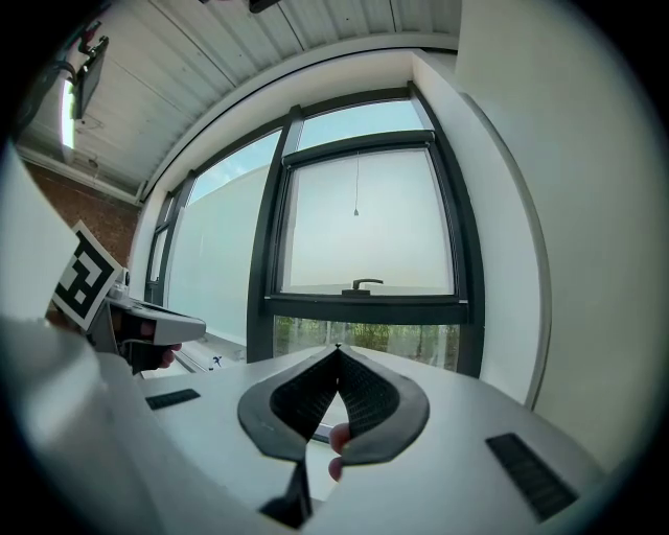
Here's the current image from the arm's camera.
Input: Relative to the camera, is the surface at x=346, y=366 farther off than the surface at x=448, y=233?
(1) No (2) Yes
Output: 1
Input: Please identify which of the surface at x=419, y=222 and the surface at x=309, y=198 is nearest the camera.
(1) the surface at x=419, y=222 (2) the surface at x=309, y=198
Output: 1
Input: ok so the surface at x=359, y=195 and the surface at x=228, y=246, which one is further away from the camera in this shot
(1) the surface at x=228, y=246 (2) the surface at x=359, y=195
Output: 1
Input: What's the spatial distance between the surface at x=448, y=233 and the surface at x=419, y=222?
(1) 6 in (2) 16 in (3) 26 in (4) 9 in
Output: 1
